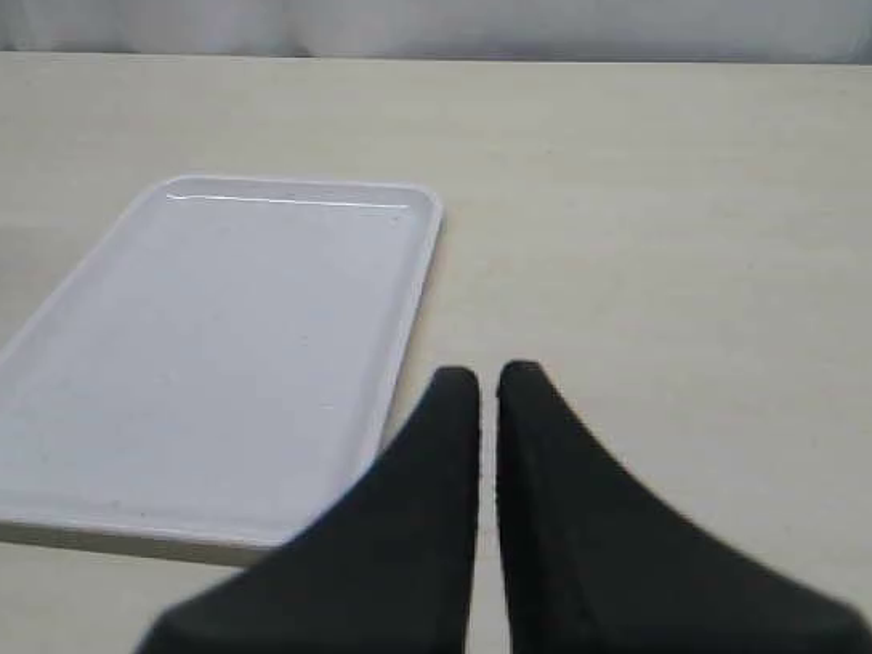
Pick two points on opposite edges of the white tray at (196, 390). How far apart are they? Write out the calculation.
Actual size: about 20.1 cm
Edges: (0, 354), (397, 371)
Apparent size = sqrt((397 - 0)^2 + (371 - 354)^2) = 397 px
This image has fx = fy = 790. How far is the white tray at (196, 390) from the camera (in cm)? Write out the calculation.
Distance from the camera = focal length * actual size / apparent size = 790 * 20.1 / 397 = 40.0 cm
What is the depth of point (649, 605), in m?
0.06
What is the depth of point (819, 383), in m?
0.38
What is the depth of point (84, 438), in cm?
36.1
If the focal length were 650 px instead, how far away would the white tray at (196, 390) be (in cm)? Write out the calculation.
Distance from the camera = focal length * actual size / apparent size = 650 * 20.1 / 397 = 32.9 cm
